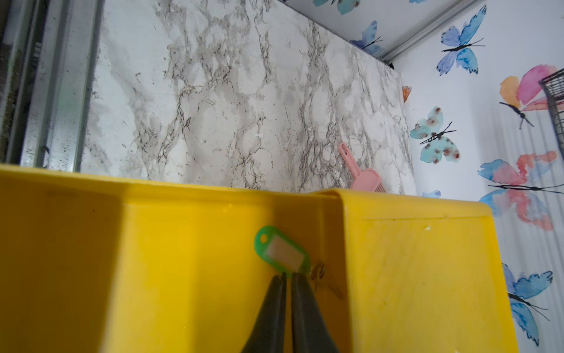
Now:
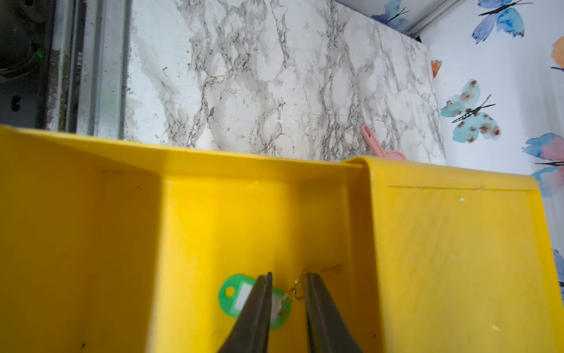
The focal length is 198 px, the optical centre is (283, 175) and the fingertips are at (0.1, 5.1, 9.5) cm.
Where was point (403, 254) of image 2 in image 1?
[375, 288]
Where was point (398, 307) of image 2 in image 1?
[368, 342]
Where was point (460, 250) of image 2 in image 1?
[426, 278]
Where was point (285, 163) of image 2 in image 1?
[262, 194]
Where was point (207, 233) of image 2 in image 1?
[174, 261]
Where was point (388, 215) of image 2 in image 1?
[362, 250]
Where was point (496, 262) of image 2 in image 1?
[457, 288]
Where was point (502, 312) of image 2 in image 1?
[462, 337]
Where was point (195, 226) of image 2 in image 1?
[161, 254]
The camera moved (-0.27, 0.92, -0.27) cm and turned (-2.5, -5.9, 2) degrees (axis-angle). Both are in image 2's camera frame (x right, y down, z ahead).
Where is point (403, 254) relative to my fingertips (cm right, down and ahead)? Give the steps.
Same point in image 1: (375, 288)
Lens distortion: small, but non-square pixels can throw off triangulation
Depth ≈ 9.3 cm
Right of the camera ≈ 5.6 cm
Down from the camera ≈ 3.5 cm
From the fingertips = (right, down, depth) - fingertips = (5.6, 3.5, 9.3) - (0.1, 5.1, 9.5) = (5.5, -1.6, -0.2) cm
Would the fingertips close on that exact spot? no
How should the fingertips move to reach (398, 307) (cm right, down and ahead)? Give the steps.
Same point in image 1: (368, 342)
Lens distortion: small
Without the rotation = (368, 342) rotated by (2.5, 5.9, -2) degrees = (396, 332)
Parallax in y = 332 - 307 = 25 px
Pixels from centre = 332 - 175 = 157 px
Depth = (focal length × move down - pixels from centre × move ahead) / parallax = (198 × 0.92 - 157 × (-0.27)) / 25 = (182.16 - (-42.39)) / 25 = 224.55 / 25 = 9.0 cm
Right of the camera ≈ 5.2 cm
Down from the camera ≈ 5.6 cm
From the fingertips = (right, down, depth) - fingertips = (5.2, 5.6, 9.0) - (0.1, 5.1, 9.5) = (5.1, 0.5, -0.5) cm
Would the fingertips close on that exact spot? no
